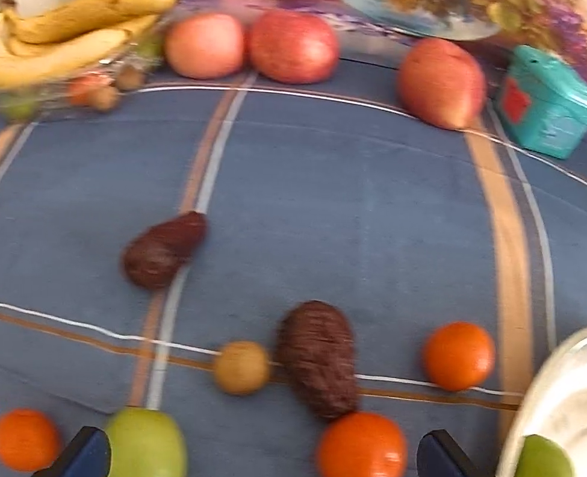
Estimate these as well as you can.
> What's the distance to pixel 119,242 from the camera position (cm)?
21.0 centimeters
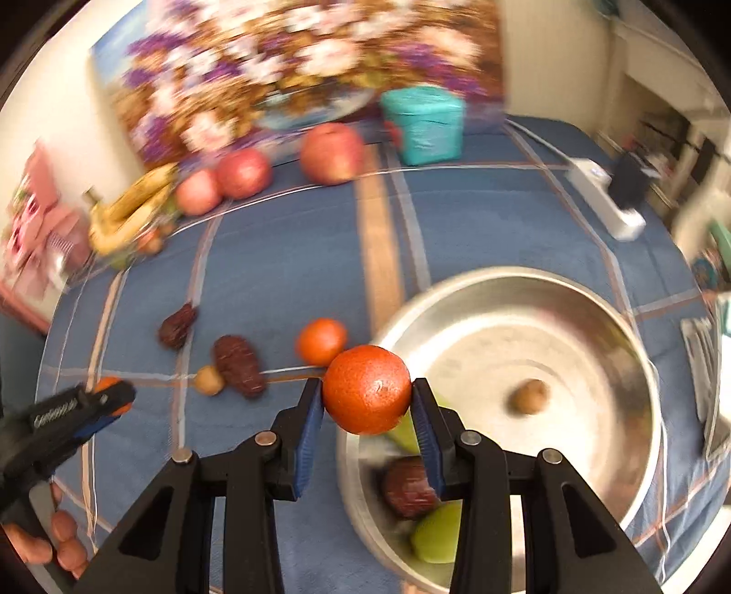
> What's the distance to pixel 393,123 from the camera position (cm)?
27.3 centimeters
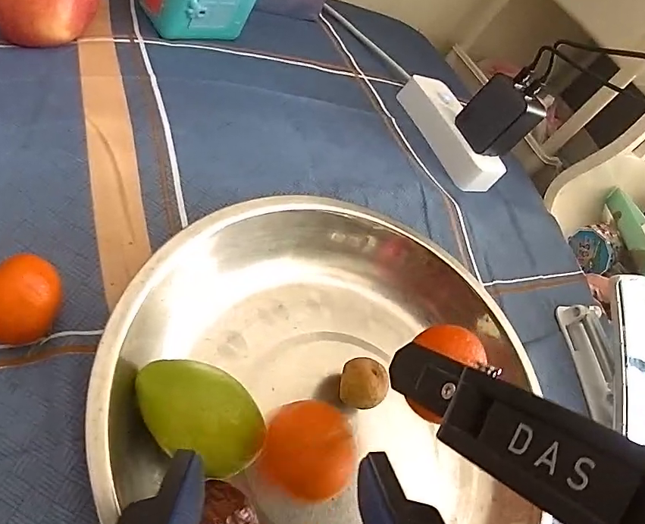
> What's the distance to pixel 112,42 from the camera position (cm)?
27.7 centimeters
